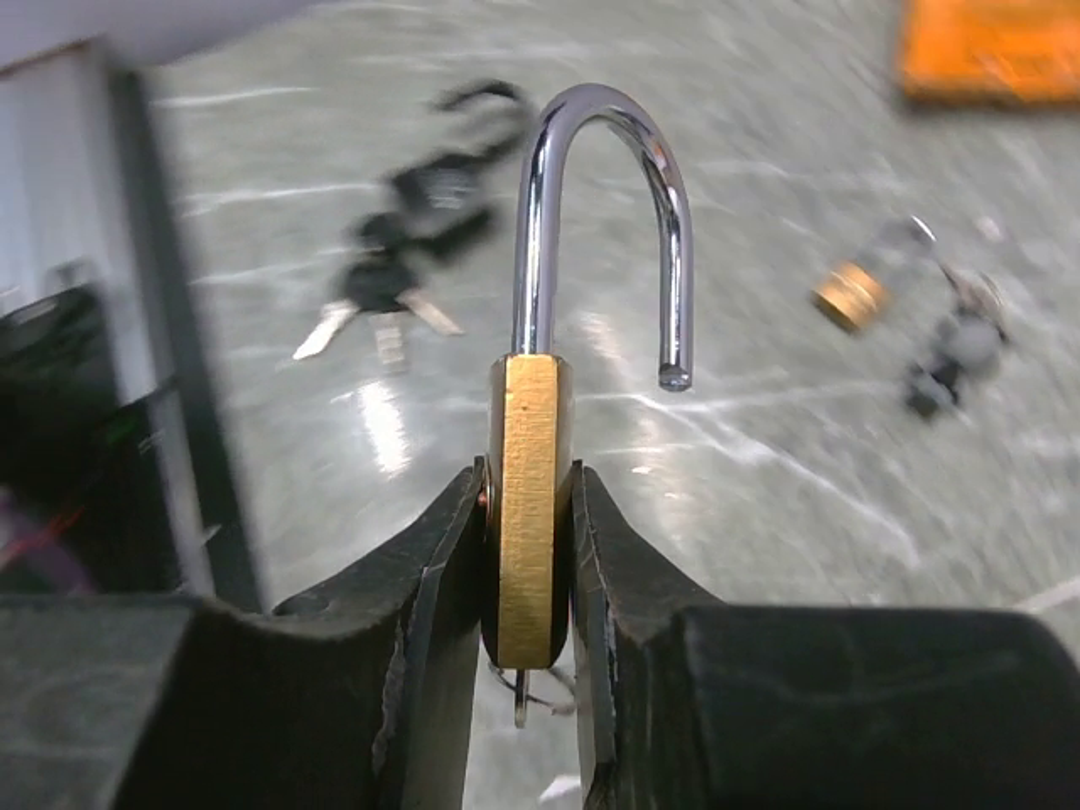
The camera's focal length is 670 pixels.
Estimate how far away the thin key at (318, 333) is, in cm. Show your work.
Physical span ≈ 4.4 cm
Endpoints: (296, 358), (348, 300)
Span in pixels = √((348 − 296)² + (358 − 300)²) = 78 px
Distance = focal length × physical span / span in pixels = 670 × 4.4 / 78 = 37.8 cm
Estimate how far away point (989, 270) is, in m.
0.352
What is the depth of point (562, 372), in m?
0.116
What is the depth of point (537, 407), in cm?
11.3
